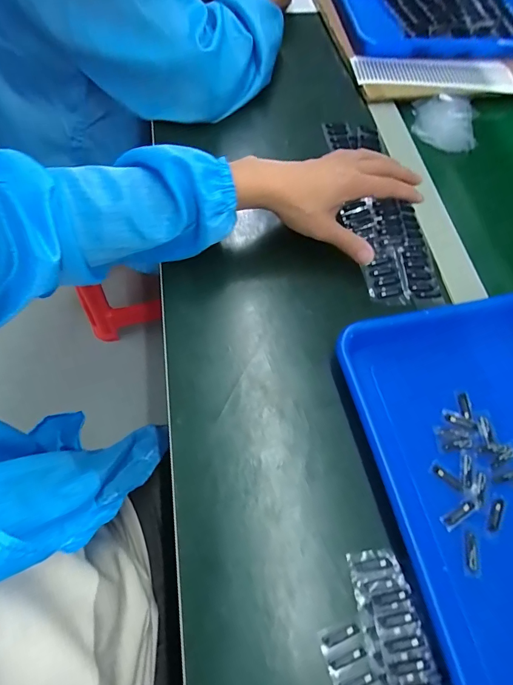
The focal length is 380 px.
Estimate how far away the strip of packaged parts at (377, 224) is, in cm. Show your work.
Edge pixels: (342, 123), (414, 308)
True size: about 23.6 cm
Size in pixels = sqrt((414 - 342)^2 + (308 - 123)^2) = 199 px
Distance from the camera = focal length * true size / size in pixels = 380 * 23.6 / 199 = 45.1 cm
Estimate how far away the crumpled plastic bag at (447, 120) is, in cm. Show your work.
Edge pixels: (411, 127), (473, 127)
True size: about 8.8 cm
Size in pixels = 473 - 411 = 62 px
Distance from the camera = focal length * true size / size in pixels = 380 * 8.8 / 62 = 53.9 cm
